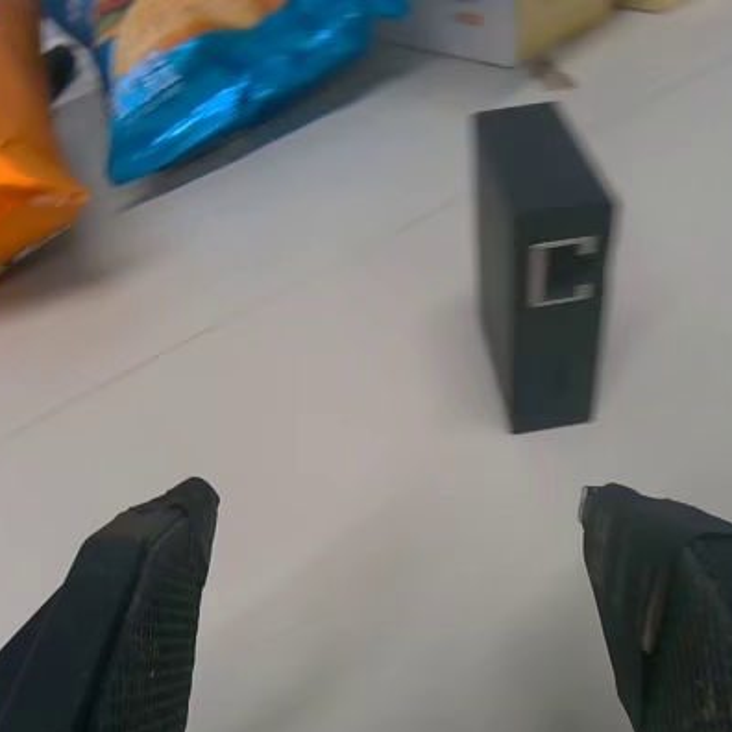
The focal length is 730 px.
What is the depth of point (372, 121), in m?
0.287
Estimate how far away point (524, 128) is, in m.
0.147
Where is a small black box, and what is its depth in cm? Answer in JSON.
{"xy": [544, 204], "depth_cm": 12.5}
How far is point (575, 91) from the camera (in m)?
0.262
